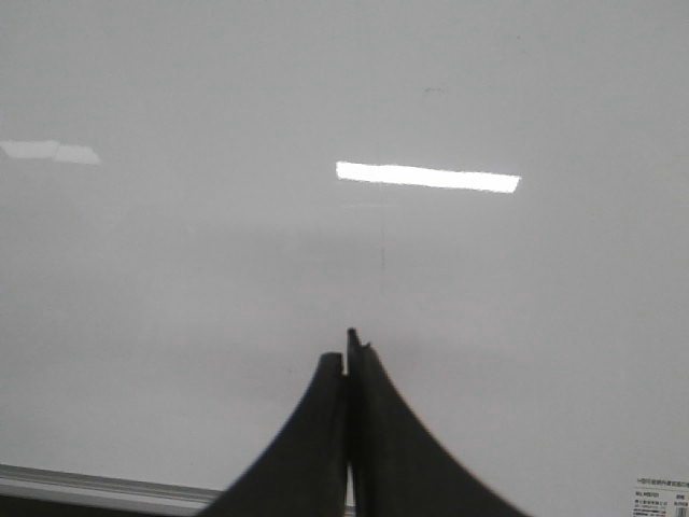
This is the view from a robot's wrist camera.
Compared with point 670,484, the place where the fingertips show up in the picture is higher.
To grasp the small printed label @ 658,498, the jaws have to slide right.
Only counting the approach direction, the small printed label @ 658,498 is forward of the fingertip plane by 5.0 inches.
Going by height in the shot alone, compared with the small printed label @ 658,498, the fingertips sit higher.
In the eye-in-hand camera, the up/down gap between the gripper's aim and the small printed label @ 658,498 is 6.3 inches down.
